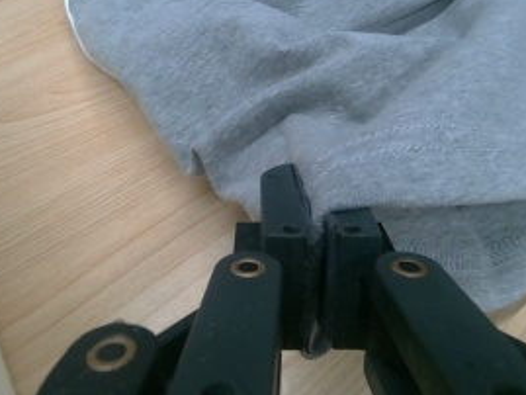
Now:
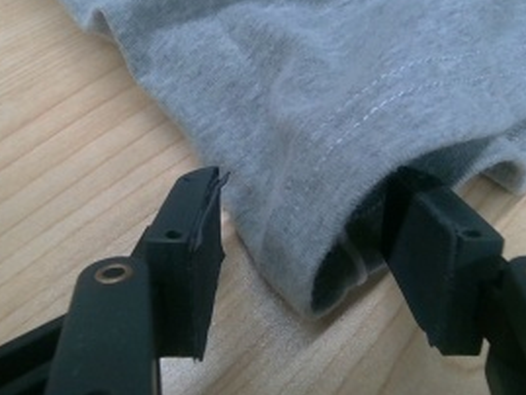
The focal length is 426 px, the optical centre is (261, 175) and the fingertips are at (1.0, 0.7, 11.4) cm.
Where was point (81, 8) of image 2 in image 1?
[186, 156]
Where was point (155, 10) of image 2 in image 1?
[231, 140]
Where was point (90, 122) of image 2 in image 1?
[185, 241]
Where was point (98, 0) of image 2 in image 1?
[193, 143]
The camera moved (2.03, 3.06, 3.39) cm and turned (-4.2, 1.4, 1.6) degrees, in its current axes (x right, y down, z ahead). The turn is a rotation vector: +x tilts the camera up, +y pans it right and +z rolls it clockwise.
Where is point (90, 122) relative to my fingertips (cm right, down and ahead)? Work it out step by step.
Same point in image 1: (185, 241)
Lens distortion: small
Corrected for the turn = (185, 241) rotated by (4.2, -1.4, -1.6) degrees = (176, 212)
Parallax in y = 212 − 122 = 90 px
Pixels from centre = 212 − 175 = 37 px
Depth = (focal length × move down − pixels from centre × move ahead) ÷ parallax = (426 × 3.06 − 37 × 3.39) ÷ 90 = (1303.56 − 125.43) ÷ 90 = 1178.13 ÷ 90 = 13.1 cm
Right of the camera = (x − centre x) × depth ÷ focal length = (90 − 261) × 13.1 ÷ 426 = -5.3 cm
Down from the camera = (y − centre y) × depth ÷ focal length = (122 − 175) × 13.1 ÷ 426 = -1.6 cm
From the fingertips = (right, down, depth) − fingertips = (-5.3, -1.6, 13.1) − (1.0, 0.7, 11.4) = (-6.3, -2.3, 1.7) cm
Between the fingers? no
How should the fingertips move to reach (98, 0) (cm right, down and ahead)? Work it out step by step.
Same point in image 1: (193, 143)
Lens distortion: small
Corrected for the turn = (193, 143) rotated by (4.2, -1.4, -1.6) degrees = (180, 113)
Parallax in y = 113 − 0 = 113 px
Pixels from centre = 113 − 175 = -62 px
Depth = (focal length × move down − pixels from centre × move ahead) ÷ parallax = (426 × 3.06 − (-62) × 3.39) ÷ 113 = (1303.56 − (-210.18)) ÷ 113 = 1513.74 ÷ 113 = 13.4 cm
Right of the camera = (x − centre x) × depth ÷ focal length = (98 − 261) × 13.4 ÷ 426 = -5.1 cm
Down from the camera = (y − centre y) × depth ÷ focal length = (0 − 175) × 13.4 ÷ 426 = -5.5 cm
From the fingertips = (right, down, depth) − fingertips = (-5.1, -5.5, 13.4) − (1.0, 0.7, 11.4) = (-6.1, -6.2, 2.0) cm
Between the fingers? no
